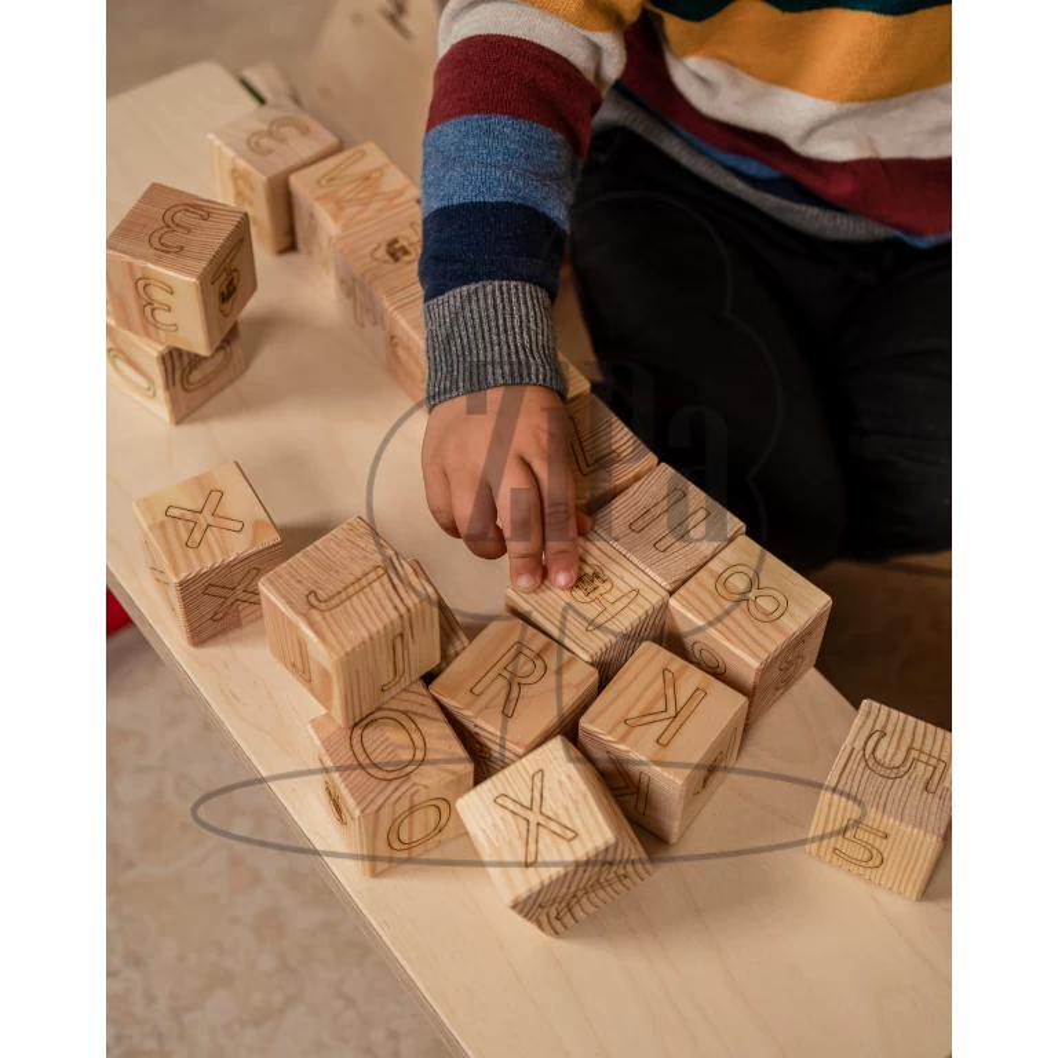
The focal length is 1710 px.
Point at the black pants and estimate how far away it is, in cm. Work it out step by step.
Location: (770, 358)
Edges: (584, 177), (948, 532)
Size in the image = sqrt((948 - 584)^2 + (532 - 177)^2) = 508 px
Physical size ≈ 26.0 cm
Depth = focal length * physical size / size in the image = 1710 * 26.0 / 508 = 87.5 cm
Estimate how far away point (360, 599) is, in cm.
65.6
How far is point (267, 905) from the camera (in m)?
0.91
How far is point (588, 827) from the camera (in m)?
0.63
